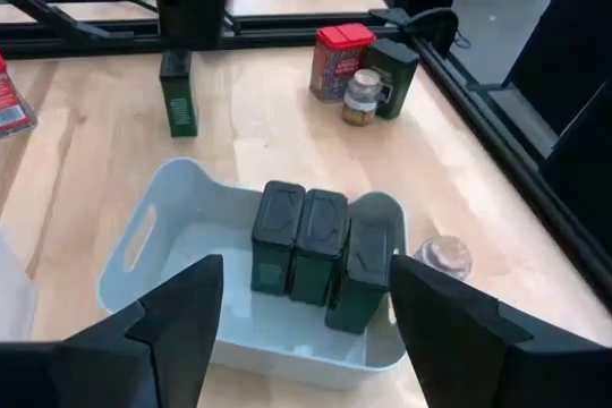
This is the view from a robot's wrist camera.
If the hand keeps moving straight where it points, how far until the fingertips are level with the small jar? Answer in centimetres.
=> 14.8
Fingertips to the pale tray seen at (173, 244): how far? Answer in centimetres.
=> 24.4
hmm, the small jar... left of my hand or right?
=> right
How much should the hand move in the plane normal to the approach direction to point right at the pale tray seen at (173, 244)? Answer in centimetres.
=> 10.0 to the left; 9.4 down
